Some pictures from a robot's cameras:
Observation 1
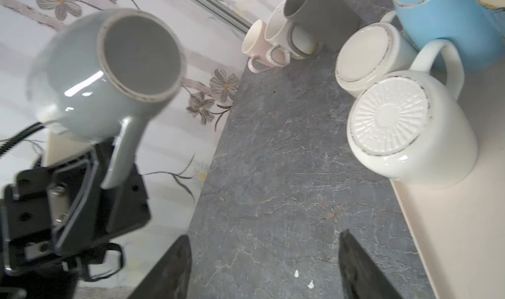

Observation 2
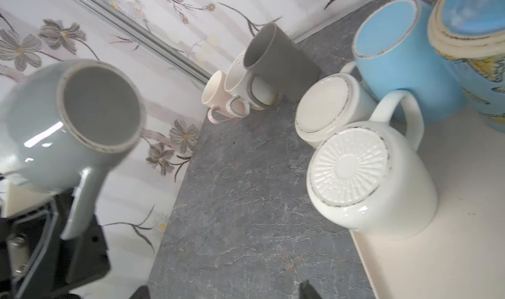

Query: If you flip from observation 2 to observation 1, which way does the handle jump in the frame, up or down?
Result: Up
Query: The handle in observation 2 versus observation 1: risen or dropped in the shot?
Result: Dropped
